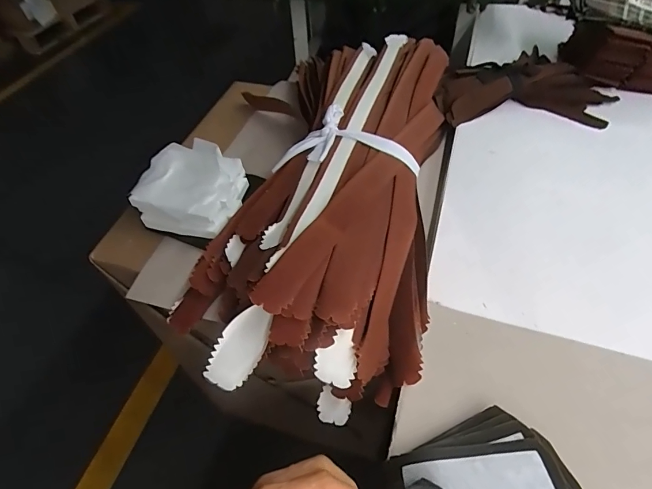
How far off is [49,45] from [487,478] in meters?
2.657

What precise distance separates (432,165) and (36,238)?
5.558 feet

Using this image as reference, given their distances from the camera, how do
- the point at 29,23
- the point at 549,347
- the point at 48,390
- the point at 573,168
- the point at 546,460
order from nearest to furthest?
the point at 546,460, the point at 549,347, the point at 573,168, the point at 48,390, the point at 29,23

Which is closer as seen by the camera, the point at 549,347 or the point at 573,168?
the point at 549,347

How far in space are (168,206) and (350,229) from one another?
0.242 m

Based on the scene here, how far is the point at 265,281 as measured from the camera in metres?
0.368

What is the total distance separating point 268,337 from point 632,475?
33.6cm

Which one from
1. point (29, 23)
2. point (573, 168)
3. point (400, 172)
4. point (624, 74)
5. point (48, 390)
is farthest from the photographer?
point (29, 23)

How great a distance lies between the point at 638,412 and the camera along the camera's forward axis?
363mm

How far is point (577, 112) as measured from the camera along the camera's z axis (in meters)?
0.646

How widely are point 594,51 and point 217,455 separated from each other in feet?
3.593

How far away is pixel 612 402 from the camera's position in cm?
36.8

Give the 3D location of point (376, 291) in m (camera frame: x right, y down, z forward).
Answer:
(0.051, 0.047, 0.397)

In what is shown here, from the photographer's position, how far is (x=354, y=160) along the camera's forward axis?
0.488 m

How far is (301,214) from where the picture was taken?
0.432m

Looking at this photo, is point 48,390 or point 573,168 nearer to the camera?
point 573,168

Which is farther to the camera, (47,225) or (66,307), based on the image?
(47,225)

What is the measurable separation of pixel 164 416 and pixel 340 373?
0.771 m

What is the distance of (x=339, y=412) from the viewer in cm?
41.8

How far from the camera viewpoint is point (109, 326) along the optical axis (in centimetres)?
141.1

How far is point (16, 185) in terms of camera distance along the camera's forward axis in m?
1.567

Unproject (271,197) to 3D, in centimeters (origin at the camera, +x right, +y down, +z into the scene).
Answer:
(-6.9, -6.0, 49.4)

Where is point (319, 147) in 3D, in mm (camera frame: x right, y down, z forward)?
(-9, -126, 509)
